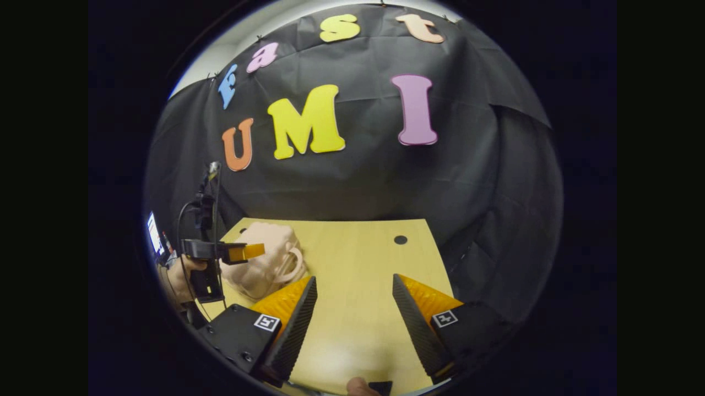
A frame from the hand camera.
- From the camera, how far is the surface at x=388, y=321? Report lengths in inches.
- About 15.4in.
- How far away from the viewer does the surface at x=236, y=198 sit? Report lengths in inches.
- About 37.1in.
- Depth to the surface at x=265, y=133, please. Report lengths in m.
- About 0.719m.
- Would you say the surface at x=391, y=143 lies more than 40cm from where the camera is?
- Yes.
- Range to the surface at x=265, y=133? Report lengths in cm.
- About 71.7cm.
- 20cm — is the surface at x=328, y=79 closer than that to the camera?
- No.
